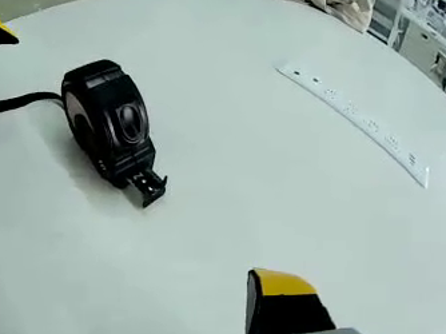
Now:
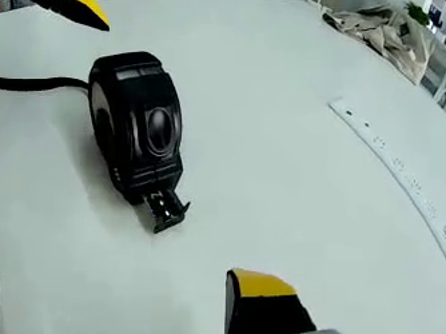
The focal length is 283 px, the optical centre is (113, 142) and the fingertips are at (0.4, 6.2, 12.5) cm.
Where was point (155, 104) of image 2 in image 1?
[122, 102]
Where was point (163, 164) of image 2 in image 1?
[139, 149]
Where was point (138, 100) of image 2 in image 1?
[108, 102]
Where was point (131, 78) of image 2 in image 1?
[99, 84]
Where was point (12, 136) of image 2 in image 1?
[1, 153]
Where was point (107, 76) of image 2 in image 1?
[79, 86]
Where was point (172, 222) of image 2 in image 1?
[156, 195]
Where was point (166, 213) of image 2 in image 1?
[149, 189]
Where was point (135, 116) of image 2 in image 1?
[109, 115]
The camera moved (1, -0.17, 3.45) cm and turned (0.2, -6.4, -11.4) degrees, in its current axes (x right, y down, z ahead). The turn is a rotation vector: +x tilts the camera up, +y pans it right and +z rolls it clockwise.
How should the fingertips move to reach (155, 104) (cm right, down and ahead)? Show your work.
Match in image 1: (122, 102)
Lens distortion: small
Corrected for the turn = (122, 102) rotated by (-0.2, 6.4, 11.4) degrees = (161, 108)
Disparity in x = 161 - 155 = 6 px, too small to triangulate
Estimated depth: about 16.4 cm
Right of the camera = (x - centre x) * depth / focal length = (155 - 113) * 16.4 / 283 = 2.4 cm
Down from the camera = (y - centre y) * depth / focal length = (104 - 142) * 16.4 / 283 = -2.2 cm
From the fingertips = (right, down, depth) - fingertips = (2.4, -2.2, 16.4) - (0.4, 6.2, 12.5) = (2.0, -8.4, 3.9) cm
If I closed now, would that point be between the fingertips? no
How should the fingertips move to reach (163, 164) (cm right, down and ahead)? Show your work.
Match in image 1: (139, 149)
Lens distortion: small
Corrected for the turn = (139, 149) rotated by (-0.2, 6.4, 11.4) degrees = (169, 158)
Disparity in x = 169 - 163 = 6 px, too small to triangulate
Estimated depth: about 17.8 cm
Right of the camera = (x - centre x) * depth / focal length = (163 - 113) * 17.8 / 283 = 3.1 cm
Down from the camera = (y - centre y) * depth / focal length = (164 - 142) * 17.8 / 283 = 1.4 cm
From the fingertips = (right, down, depth) - fingertips = (3.1, 1.4, 17.8) - (0.4, 6.2, 12.5) = (2.7, -4.8, 5.3) cm
If I closed now, would that point be between the fingertips? no
